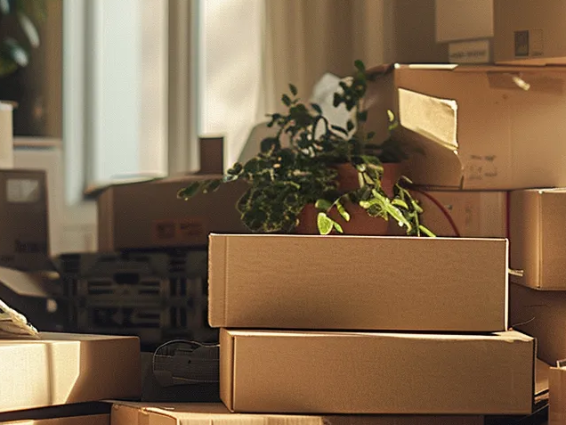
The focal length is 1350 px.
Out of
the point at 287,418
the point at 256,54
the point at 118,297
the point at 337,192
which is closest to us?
the point at 287,418

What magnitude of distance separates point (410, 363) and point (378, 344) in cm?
6

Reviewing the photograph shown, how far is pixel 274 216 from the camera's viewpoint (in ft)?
8.63

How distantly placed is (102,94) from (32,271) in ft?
3.70

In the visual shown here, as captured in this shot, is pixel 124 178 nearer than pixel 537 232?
No

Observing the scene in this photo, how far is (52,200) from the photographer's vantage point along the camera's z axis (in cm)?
426

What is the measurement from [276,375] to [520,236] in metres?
0.65

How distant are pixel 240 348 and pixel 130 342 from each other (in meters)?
0.38

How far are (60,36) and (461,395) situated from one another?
280 cm

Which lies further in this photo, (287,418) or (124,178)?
(124,178)

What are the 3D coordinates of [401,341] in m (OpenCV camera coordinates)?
(0.20, 0.22, 2.26)

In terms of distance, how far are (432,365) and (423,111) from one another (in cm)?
63

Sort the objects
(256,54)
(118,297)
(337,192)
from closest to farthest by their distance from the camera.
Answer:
(337,192) → (118,297) → (256,54)

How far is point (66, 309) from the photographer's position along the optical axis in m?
3.50

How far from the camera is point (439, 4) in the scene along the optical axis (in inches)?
117

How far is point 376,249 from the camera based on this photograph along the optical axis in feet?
7.59

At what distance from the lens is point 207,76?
441 centimetres

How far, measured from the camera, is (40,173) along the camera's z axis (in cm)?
392

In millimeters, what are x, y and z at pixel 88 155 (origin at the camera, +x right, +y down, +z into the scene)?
(-683, -200, 4718)

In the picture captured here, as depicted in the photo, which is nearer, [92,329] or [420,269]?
[420,269]

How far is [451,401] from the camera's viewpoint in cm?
226

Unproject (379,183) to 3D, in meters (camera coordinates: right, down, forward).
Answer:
(0.19, -0.06, 2.63)

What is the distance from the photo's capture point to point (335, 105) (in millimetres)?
2976
